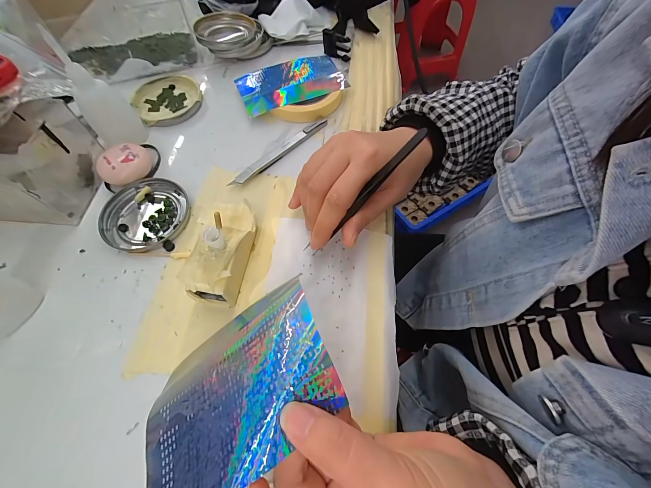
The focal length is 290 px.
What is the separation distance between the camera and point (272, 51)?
1.316 ft

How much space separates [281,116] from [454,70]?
5.301ft

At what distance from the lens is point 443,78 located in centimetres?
155.9

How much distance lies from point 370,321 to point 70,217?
11.78 inches

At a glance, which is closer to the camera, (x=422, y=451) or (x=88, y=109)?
(x=422, y=451)

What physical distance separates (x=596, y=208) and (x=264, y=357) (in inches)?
8.14

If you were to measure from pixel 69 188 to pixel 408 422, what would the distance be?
43.6 centimetres

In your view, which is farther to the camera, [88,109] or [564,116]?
[88,109]

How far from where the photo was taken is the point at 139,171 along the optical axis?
28.4 cm

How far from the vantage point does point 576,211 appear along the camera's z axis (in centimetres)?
17.4

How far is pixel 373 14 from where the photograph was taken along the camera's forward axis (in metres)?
0.436

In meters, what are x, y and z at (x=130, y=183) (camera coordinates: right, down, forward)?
(-0.194, -0.060, 0.284)

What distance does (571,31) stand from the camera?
0.200 metres

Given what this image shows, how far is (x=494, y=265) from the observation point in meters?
0.229

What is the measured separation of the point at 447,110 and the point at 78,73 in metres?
0.334

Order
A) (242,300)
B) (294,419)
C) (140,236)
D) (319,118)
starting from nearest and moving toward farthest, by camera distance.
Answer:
(294,419) < (242,300) < (140,236) < (319,118)

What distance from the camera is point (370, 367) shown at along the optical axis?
217 millimetres

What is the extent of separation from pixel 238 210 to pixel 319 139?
0.141m

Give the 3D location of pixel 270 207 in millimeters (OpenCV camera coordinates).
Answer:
(-55, -36, 282)

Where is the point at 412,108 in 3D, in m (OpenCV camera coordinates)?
(0.080, -0.125, 0.264)

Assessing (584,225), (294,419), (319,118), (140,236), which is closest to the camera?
(294,419)

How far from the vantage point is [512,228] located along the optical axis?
209 millimetres

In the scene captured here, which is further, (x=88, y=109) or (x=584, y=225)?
(x=88, y=109)
